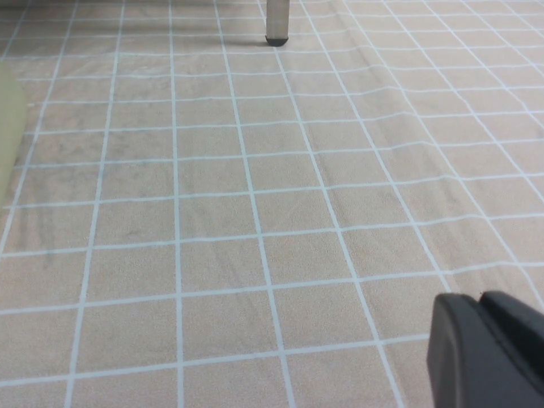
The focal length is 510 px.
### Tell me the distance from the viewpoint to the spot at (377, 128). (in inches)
15.6 in

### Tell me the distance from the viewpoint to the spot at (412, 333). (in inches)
10.2 in

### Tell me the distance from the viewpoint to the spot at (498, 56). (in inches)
19.7 in

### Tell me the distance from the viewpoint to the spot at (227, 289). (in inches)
10.8 in

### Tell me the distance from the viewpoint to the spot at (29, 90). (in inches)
16.0 in

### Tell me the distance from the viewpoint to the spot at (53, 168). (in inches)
13.3 in

